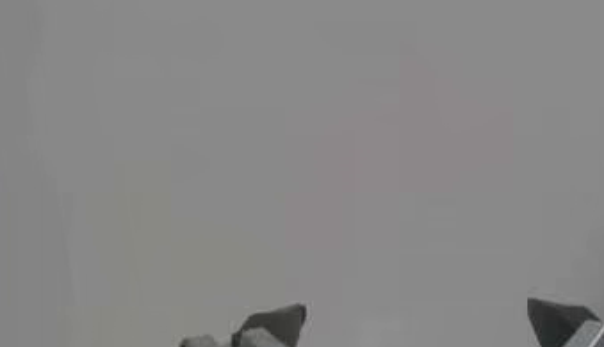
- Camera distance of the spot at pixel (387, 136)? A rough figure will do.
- By my estimate, the spot at pixel (387, 136) is 61 centimetres from the camera.
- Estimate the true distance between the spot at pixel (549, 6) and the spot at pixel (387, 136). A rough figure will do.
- Taking depth into account, the spot at pixel (549, 6) and the spot at pixel (387, 136) are 23 centimetres apart.
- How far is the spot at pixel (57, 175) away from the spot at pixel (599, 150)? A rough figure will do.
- The spot at pixel (599, 150) lies at a distance from the spot at pixel (57, 175) of about 56 centimetres.
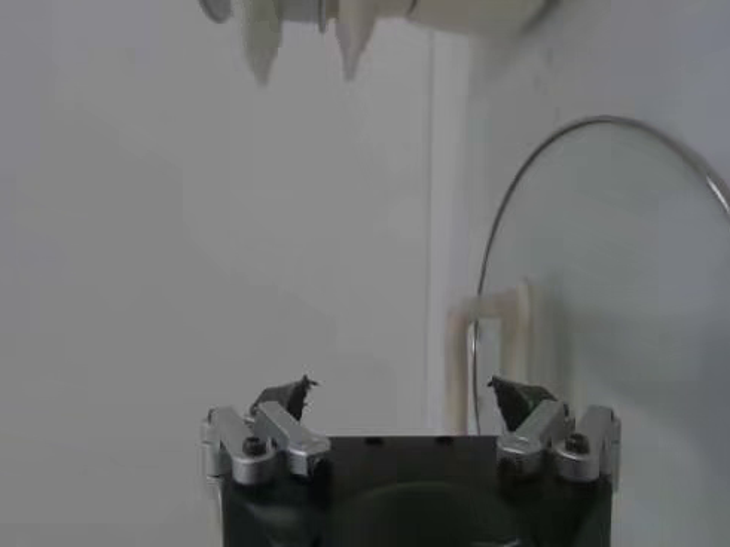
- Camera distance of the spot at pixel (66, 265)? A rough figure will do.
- By my estimate, the spot at pixel (66, 265) is 56 centimetres from the camera.
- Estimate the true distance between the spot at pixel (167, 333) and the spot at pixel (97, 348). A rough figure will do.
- Taking depth into account, the spot at pixel (167, 333) and the spot at pixel (97, 348) are 8 centimetres apart.
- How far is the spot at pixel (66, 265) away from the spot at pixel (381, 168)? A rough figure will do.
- The spot at pixel (381, 168) lies at a distance from the spot at pixel (66, 265) of about 38 centimetres.
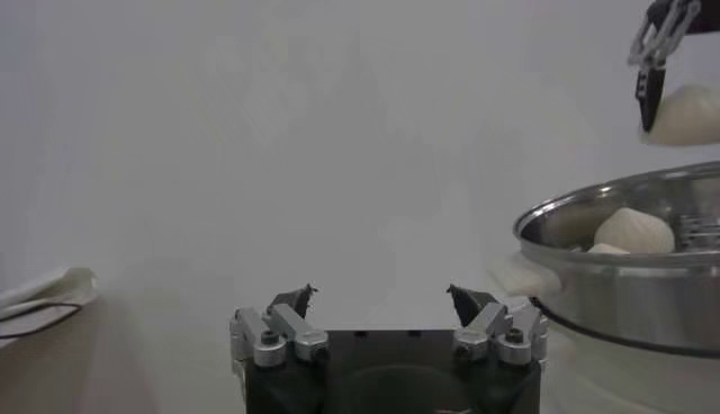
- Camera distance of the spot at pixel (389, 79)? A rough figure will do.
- By my estimate, the spot at pixel (389, 79) is 62 centimetres from the camera.
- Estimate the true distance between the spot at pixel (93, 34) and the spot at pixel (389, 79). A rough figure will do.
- Taking depth into account, the spot at pixel (93, 34) and the spot at pixel (389, 79) are 48 centimetres apart.
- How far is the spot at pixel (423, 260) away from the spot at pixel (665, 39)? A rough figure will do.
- The spot at pixel (665, 39) lies at a distance from the spot at pixel (423, 260) of about 45 centimetres.
